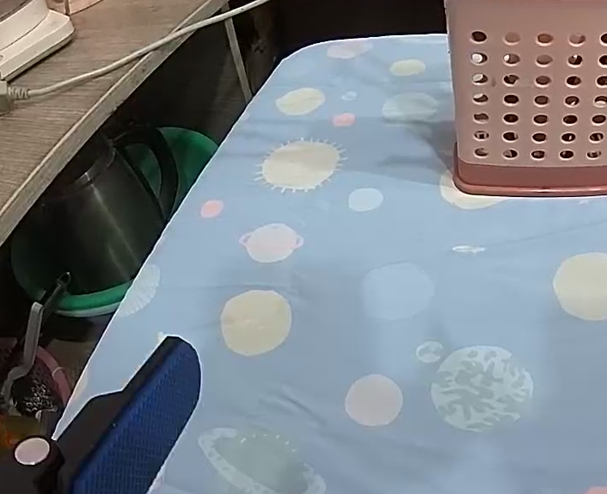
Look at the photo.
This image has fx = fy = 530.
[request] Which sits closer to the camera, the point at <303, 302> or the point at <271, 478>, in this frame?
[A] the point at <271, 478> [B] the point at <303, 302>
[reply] [A] the point at <271, 478>
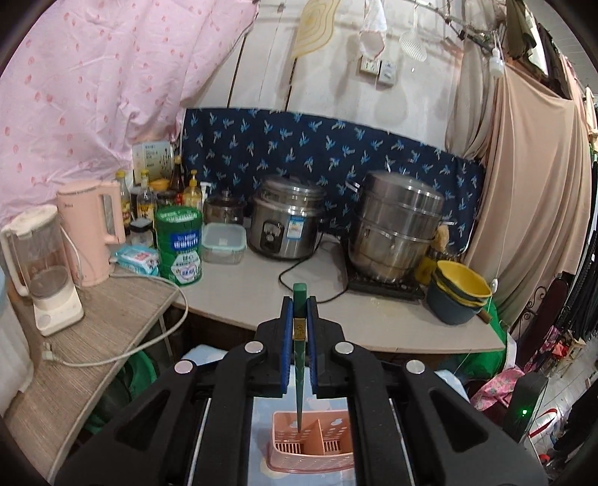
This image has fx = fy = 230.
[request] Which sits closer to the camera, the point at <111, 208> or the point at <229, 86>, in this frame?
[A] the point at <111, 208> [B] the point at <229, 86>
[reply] [A] the point at <111, 208>
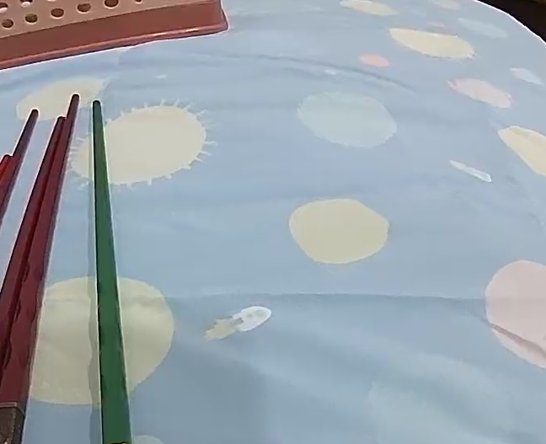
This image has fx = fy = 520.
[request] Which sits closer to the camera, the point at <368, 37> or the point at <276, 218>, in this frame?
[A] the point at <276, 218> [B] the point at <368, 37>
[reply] [A] the point at <276, 218>
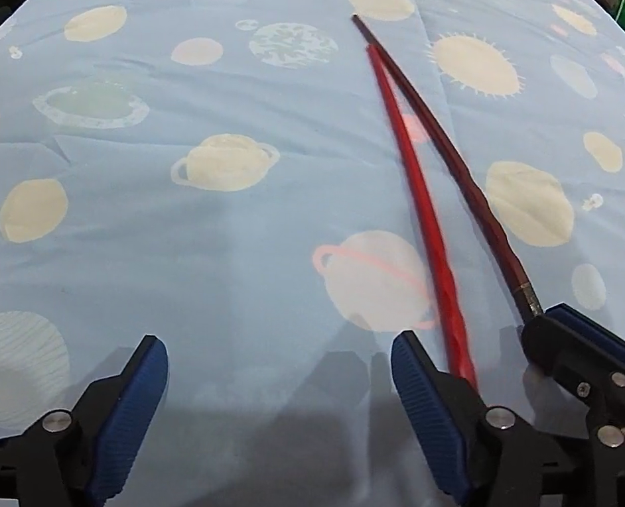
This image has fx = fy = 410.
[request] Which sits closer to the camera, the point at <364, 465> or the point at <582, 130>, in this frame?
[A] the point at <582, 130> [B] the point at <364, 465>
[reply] [B] the point at <364, 465>
